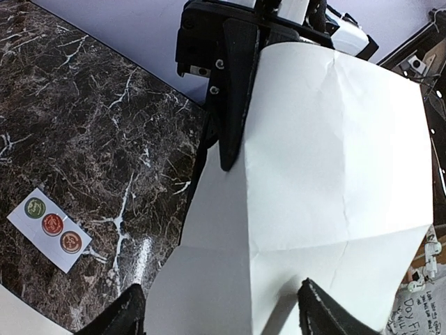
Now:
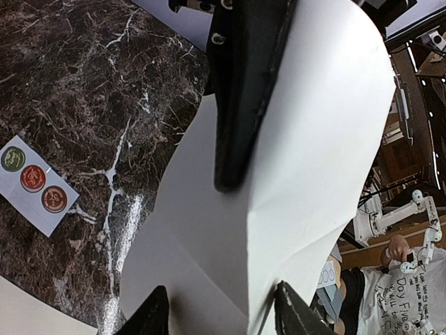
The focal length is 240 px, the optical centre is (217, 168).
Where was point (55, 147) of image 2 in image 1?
[70, 199]
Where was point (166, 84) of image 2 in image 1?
[164, 139]
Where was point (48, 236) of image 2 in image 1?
[66, 272]
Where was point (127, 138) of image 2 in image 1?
[131, 190]
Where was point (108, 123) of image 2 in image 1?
[114, 178]
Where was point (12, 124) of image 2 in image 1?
[33, 178]
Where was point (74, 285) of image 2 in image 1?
[88, 314]
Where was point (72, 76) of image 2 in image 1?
[81, 136]
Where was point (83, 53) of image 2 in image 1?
[89, 114]
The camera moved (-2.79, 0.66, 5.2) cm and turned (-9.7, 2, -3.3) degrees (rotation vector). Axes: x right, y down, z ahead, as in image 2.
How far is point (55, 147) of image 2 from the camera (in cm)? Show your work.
Same point in image 1: (70, 199)
Lens distortion: too large to triangulate
Depth ≈ 25.4 cm
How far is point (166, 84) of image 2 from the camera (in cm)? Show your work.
Same point in image 1: (164, 139)
Lens distortion: too large to triangulate
Depth ≈ 43.5 cm
